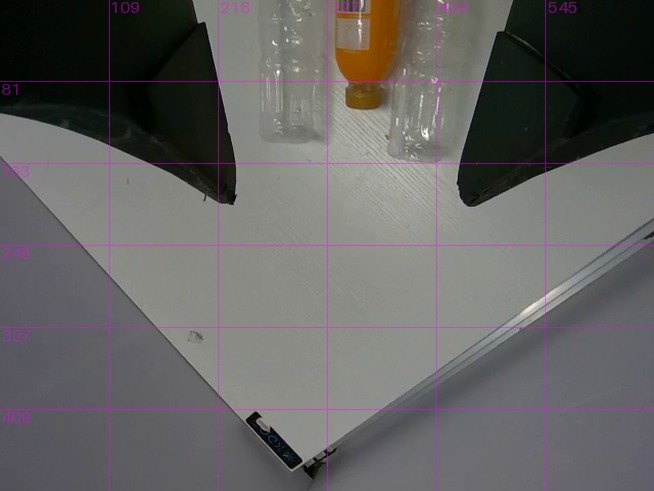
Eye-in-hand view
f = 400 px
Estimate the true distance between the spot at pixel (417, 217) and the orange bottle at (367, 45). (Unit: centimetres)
About 19.4 centimetres
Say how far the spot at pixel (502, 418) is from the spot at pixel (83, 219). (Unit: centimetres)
About 68.0 centimetres
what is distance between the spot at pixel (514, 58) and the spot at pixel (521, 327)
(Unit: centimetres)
About 43.7 centimetres
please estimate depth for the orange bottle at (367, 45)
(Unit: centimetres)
About 38.3 centimetres
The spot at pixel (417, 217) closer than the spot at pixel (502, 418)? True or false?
False
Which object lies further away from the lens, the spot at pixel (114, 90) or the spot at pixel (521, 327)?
The spot at pixel (521, 327)
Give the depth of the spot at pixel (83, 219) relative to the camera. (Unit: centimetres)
About 66.3 centimetres
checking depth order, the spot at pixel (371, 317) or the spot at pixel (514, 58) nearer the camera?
The spot at pixel (514, 58)
